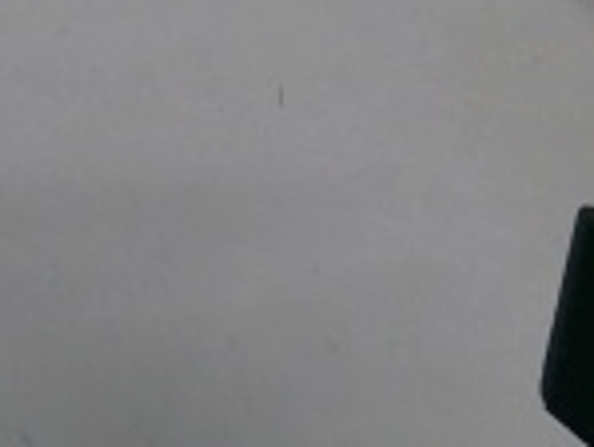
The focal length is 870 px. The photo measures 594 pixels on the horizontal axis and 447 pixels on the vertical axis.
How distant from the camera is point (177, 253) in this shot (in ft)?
0.454

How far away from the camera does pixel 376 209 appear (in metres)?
0.162

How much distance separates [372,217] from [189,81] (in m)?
0.041

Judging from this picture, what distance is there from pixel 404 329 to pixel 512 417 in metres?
0.021

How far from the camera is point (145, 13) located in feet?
0.536

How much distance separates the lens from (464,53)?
0.650ft

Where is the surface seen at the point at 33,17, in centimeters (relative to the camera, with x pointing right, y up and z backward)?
(-4.7, 3.7, -15.1)

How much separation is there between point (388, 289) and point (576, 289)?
0.056 m

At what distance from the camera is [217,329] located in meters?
0.135

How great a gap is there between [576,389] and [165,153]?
0.075 metres

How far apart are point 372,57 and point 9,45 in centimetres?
7.5

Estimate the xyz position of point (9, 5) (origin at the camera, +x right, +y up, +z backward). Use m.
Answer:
(-0.051, 0.040, -0.150)

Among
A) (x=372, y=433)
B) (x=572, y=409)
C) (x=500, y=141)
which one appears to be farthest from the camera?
(x=500, y=141)

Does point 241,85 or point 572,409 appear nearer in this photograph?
point 572,409

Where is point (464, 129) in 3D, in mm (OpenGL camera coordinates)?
(31, 18, -184)

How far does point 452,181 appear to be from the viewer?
175 mm

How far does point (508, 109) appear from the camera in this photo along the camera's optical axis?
19.4 cm

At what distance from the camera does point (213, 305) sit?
0.136 meters

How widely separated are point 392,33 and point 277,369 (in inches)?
3.40

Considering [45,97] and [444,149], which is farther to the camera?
[444,149]

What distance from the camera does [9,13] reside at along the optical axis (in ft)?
0.487

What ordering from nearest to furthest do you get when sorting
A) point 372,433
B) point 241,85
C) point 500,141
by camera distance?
point 372,433 < point 241,85 < point 500,141

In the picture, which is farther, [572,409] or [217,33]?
[217,33]
